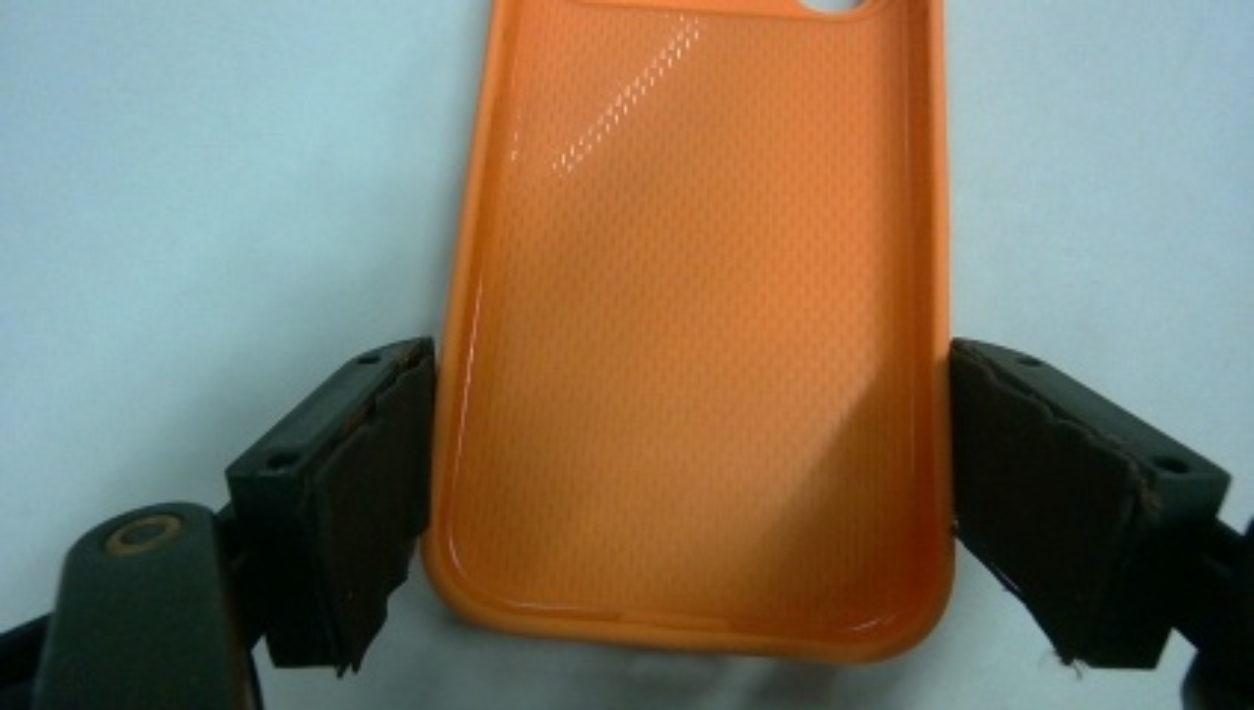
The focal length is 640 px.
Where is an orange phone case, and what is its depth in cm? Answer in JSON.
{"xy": [693, 403], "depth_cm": 9.4}
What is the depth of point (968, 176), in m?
0.119
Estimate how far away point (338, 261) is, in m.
0.113
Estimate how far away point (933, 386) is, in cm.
9.0
